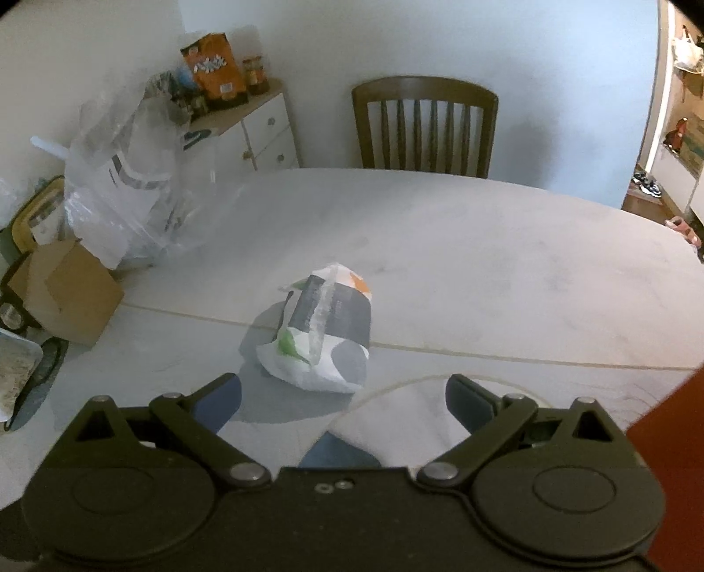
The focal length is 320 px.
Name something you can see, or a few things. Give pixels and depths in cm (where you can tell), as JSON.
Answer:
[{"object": "clear plastic bag", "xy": [123, 189]}, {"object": "cardboard box", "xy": [66, 291], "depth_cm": 27.3}, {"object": "wooden chair", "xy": [433, 89], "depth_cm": 82.5}, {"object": "white snack bag", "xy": [324, 335], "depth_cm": 24.2}]

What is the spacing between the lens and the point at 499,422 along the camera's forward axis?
7.3cm

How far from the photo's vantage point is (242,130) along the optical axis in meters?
0.79

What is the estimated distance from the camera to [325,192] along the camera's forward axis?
1.475 feet

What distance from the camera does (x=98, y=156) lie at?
32.6cm

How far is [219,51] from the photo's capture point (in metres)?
0.69

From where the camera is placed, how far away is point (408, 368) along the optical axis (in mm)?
263

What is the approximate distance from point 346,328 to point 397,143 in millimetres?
954

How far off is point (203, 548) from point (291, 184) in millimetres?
499

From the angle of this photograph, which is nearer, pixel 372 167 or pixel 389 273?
pixel 389 273

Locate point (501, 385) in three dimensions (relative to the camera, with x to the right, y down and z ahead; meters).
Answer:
(0.127, 0.069, 0.238)

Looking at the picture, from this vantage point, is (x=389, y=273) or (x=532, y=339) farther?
(x=389, y=273)

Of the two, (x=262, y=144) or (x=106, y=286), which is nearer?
(x=106, y=286)

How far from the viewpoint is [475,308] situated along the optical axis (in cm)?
29.1

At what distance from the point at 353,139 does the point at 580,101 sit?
2.679 feet

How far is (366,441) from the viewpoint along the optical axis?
8.95 inches

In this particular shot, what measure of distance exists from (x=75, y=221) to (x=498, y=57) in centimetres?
110.0

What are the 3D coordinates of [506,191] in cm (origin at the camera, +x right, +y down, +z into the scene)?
(23.2, -15.6, 41.1)
